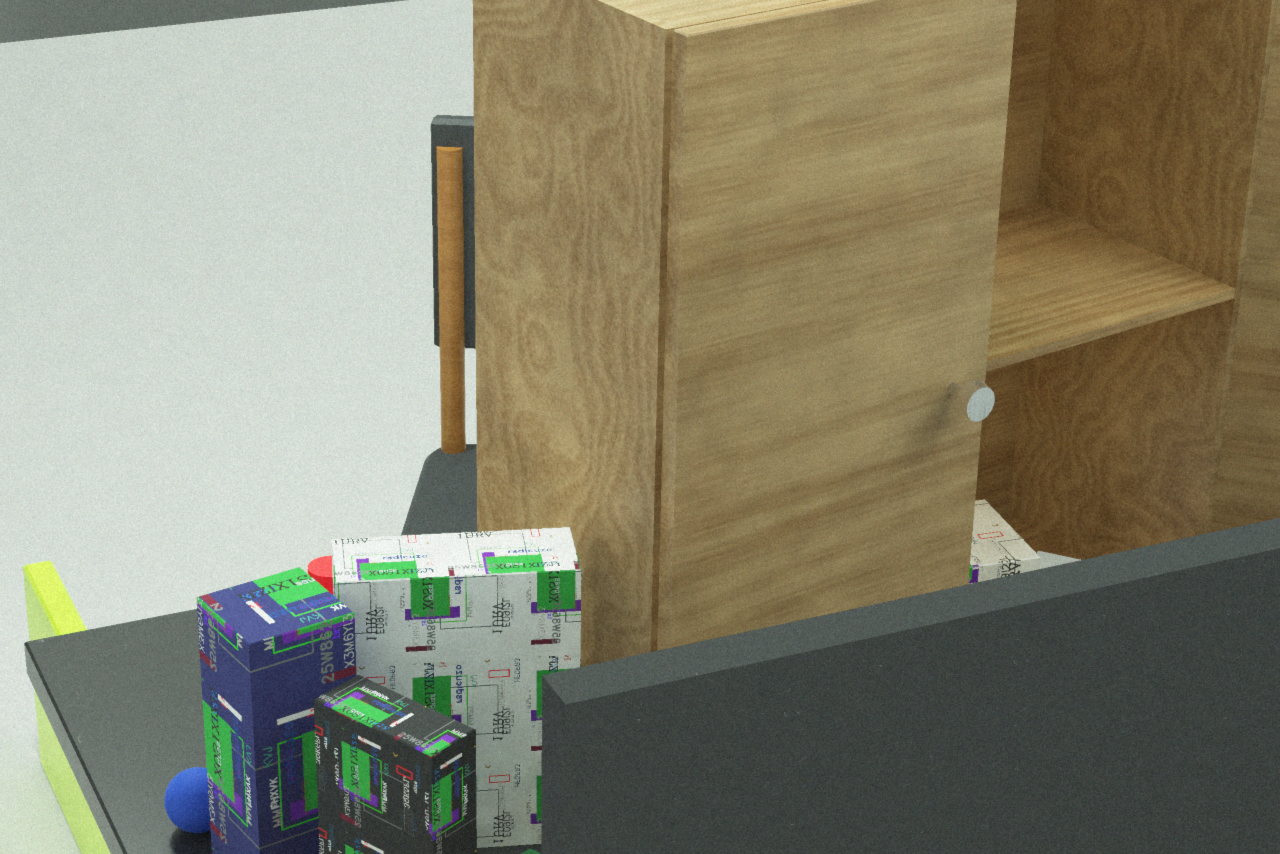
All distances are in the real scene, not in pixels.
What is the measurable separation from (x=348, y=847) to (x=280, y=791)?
2.34 inches

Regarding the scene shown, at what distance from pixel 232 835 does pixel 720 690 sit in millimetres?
844

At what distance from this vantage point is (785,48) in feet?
5.019

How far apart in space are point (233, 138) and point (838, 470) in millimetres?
3772

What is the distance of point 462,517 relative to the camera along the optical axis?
2.815m

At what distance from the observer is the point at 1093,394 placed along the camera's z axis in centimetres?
202.8

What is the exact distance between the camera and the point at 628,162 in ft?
5.104

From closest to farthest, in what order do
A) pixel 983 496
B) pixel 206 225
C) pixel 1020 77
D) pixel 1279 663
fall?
pixel 1279 663 → pixel 1020 77 → pixel 983 496 → pixel 206 225

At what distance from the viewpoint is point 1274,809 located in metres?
1.017

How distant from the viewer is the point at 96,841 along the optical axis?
114.90 inches

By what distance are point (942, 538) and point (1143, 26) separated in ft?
1.365

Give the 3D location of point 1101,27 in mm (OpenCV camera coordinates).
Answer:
(339, -294, 1927)

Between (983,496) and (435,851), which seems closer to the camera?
(435,851)

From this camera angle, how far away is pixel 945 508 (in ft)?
5.772

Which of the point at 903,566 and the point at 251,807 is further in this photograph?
the point at 903,566

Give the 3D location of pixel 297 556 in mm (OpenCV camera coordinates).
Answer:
(-483, 182, 3694)

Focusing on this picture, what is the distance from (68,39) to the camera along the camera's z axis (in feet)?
19.242
